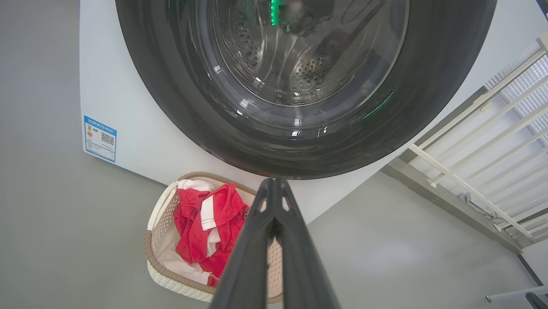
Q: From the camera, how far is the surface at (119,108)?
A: 40.9 cm
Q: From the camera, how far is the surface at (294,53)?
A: 35.9 cm
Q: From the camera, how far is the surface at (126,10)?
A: 27.2 cm
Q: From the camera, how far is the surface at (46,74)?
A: 60.2 cm
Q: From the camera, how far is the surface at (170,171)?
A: 50.9 cm
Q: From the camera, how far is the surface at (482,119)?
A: 122.0 cm
